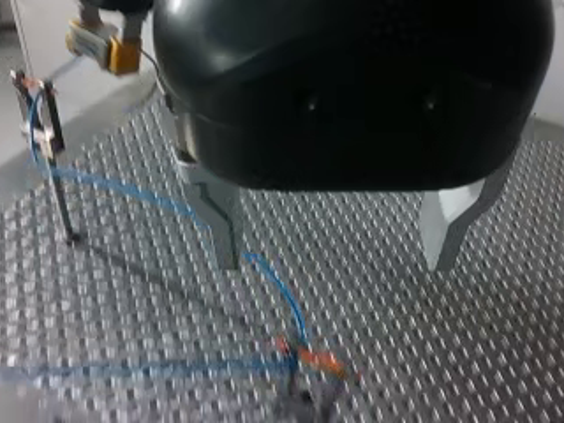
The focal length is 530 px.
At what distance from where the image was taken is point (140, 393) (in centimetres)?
40.1

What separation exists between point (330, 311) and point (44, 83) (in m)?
0.293

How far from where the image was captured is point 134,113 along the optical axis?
68.3cm

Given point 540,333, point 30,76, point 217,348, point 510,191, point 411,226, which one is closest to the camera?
point 217,348

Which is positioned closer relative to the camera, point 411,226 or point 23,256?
point 23,256

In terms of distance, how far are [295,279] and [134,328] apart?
5.88 inches

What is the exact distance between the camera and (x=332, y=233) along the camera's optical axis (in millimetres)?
554

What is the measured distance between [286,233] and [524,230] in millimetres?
268

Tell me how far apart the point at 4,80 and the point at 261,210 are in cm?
183.0

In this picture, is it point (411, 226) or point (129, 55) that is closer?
point (129, 55)

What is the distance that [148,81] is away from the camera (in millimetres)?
745

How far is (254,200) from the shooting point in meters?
0.581

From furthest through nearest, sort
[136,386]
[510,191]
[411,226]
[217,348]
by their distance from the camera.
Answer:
[510,191], [411,226], [217,348], [136,386]

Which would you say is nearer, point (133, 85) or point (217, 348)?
point (217, 348)

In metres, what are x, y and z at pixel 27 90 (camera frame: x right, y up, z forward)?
(-0.190, 0.090, 0.408)

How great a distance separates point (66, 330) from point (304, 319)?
0.642 feet

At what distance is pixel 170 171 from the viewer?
1.979 ft

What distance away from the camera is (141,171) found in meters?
0.597

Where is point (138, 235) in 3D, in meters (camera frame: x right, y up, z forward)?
(-0.140, -0.023, 0.524)

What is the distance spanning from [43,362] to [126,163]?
25.7 cm

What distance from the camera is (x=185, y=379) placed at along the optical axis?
0.412 metres

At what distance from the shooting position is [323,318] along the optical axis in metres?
0.472

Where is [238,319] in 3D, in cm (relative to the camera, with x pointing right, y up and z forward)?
(-3.7, -9.3, 46.0)
